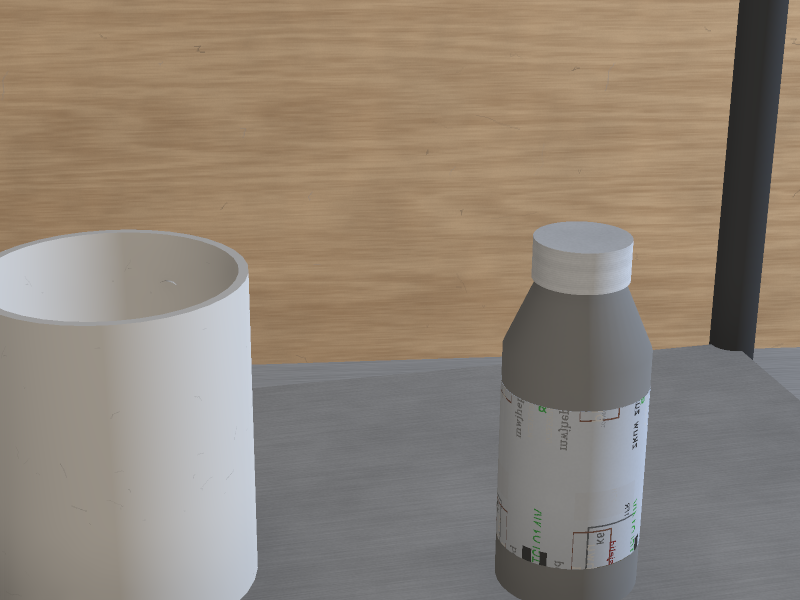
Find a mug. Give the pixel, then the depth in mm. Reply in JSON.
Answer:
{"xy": [126, 419], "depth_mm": 427}

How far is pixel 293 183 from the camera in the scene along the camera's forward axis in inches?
38.37

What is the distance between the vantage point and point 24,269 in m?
0.478

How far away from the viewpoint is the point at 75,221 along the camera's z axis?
38.17 inches

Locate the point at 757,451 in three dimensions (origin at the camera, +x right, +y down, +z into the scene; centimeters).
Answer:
(13.7, 5.8, 57.5)

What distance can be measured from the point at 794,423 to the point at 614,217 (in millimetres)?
420

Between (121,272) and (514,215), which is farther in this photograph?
(514,215)

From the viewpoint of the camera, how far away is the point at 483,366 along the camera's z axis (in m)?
0.649

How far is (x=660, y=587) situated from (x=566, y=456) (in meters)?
0.065

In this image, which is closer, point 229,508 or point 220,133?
point 229,508

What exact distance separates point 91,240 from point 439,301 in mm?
540

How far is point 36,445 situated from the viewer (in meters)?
0.433

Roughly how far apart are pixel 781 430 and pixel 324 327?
46.8 centimetres

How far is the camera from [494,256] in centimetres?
100.6

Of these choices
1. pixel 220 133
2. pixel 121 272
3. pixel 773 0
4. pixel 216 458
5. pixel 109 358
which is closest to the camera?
pixel 109 358

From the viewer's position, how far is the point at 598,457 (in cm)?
45.2

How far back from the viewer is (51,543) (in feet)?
1.454

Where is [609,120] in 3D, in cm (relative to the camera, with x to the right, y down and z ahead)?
(13.7, -11.7, 98.0)
